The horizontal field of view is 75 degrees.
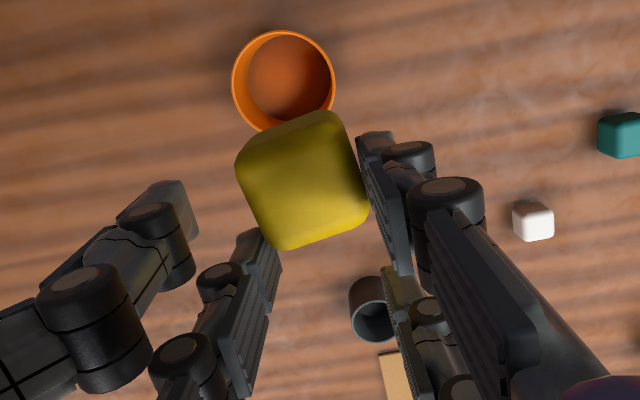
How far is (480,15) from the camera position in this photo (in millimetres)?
471

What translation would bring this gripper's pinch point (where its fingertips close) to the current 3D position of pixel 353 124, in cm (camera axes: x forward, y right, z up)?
(37.0, 4.0, 11.5)

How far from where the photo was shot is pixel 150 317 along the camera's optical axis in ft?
2.023

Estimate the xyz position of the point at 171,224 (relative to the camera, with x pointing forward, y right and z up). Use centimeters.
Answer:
(11.3, -4.0, -0.7)

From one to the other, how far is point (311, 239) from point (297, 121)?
0.139 feet

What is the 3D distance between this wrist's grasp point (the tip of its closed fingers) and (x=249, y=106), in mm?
353

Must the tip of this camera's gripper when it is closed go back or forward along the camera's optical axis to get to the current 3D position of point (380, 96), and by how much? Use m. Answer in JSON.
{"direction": "forward", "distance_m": 0.358}

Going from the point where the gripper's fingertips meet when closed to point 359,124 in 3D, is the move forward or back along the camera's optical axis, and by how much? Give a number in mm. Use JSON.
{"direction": "forward", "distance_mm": 370}

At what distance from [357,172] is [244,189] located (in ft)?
0.125

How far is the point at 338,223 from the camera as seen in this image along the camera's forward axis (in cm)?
14.2

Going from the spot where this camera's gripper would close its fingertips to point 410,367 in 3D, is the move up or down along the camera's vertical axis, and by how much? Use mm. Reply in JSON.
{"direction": "down", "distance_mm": 25}

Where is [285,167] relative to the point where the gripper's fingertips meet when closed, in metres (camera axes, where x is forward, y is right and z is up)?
(-0.011, -0.012, 0.032)

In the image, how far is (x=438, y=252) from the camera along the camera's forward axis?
2.73 inches

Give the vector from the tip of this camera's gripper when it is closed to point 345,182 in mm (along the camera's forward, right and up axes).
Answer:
(-9, 7, 28)

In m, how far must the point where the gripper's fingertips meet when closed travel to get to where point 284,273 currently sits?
0.454

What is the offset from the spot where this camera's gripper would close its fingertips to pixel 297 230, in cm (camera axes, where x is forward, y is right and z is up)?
(-0.3, -0.9, 1.2)

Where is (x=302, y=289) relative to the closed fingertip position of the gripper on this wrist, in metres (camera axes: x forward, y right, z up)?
(0.453, -0.026, -0.105)

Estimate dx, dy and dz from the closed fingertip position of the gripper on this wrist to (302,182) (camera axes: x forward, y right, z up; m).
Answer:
(-0.009, -0.007, 0.028)

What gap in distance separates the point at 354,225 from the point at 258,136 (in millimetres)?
48

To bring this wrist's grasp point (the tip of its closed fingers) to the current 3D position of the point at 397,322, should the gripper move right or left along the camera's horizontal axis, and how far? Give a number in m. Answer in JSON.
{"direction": "right", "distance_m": 0.025}
